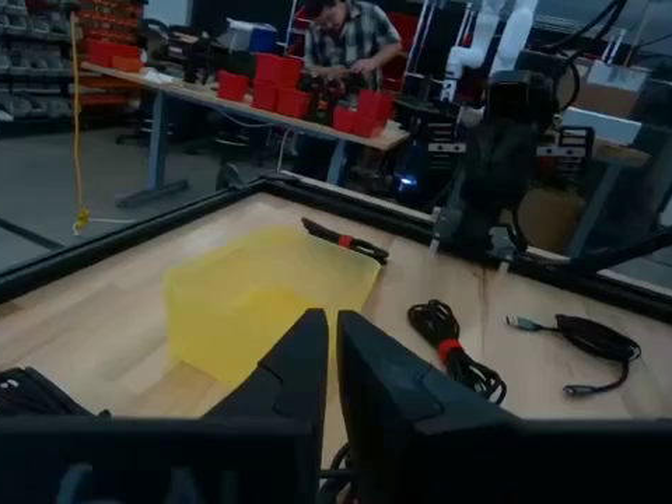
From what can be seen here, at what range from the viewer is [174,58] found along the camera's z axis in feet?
9.789

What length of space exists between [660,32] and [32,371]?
5.163m

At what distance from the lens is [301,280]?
1.617ft

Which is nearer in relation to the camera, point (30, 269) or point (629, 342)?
point (30, 269)

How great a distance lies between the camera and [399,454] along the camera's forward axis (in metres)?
0.066

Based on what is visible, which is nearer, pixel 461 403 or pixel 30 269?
pixel 461 403

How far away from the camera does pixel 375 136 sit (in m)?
2.353

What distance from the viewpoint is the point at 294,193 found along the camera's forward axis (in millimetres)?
802

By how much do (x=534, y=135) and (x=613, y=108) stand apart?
212.3 centimetres

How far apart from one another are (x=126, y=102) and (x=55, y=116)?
0.809m

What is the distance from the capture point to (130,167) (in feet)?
11.496

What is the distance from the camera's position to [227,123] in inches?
170.66

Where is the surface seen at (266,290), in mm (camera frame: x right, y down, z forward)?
(-75, 41, 481)

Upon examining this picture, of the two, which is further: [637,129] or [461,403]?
[637,129]

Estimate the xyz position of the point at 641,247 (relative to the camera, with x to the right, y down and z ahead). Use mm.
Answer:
(429, -7, 673)

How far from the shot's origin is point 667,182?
2739 mm

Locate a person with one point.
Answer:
(346, 41)

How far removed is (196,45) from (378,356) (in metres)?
3.347
